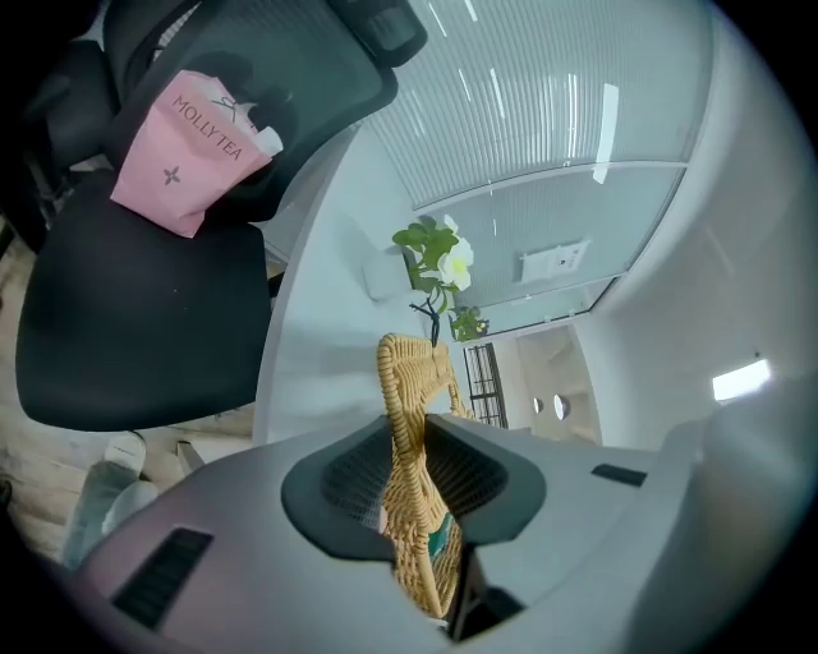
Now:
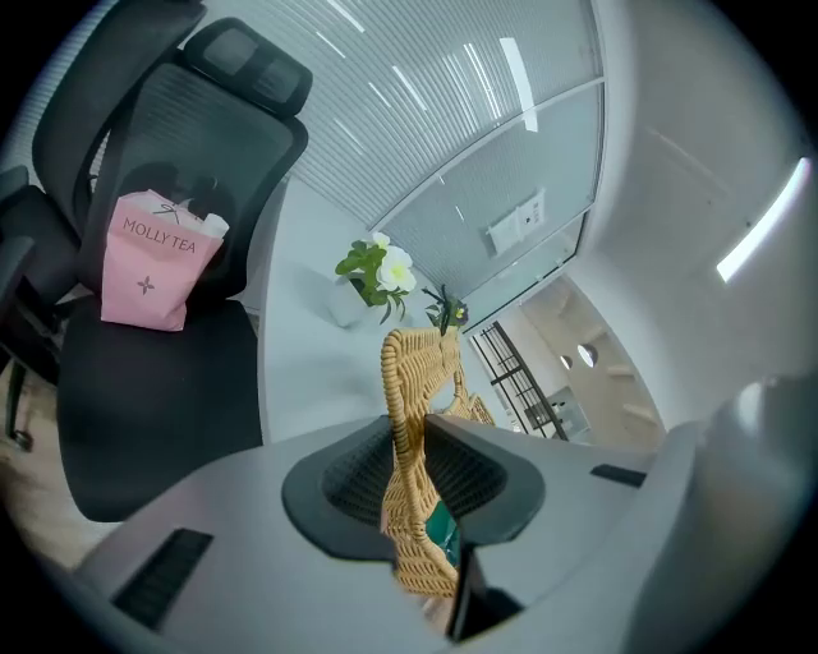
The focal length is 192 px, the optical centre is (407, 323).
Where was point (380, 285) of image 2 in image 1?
[434, 271]
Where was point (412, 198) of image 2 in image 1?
[468, 196]
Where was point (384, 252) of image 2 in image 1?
[455, 240]
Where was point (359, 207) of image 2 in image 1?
[414, 184]
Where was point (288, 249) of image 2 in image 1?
[342, 194]
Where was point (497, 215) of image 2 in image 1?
[537, 246]
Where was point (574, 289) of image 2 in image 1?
[574, 342]
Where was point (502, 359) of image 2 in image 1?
[483, 379]
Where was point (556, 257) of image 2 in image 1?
[570, 306]
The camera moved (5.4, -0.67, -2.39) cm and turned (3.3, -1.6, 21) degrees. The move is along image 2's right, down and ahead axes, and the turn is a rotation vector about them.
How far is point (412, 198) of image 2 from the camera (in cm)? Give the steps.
Match in image 1: (468, 196)
Lens distortion: too large to triangulate
Depth by eye ≈ 76.5 cm
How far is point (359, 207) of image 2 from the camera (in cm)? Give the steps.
Match in image 1: (414, 184)
Lens distortion: too large to triangulate
Depth by eye ≈ 72.2 cm
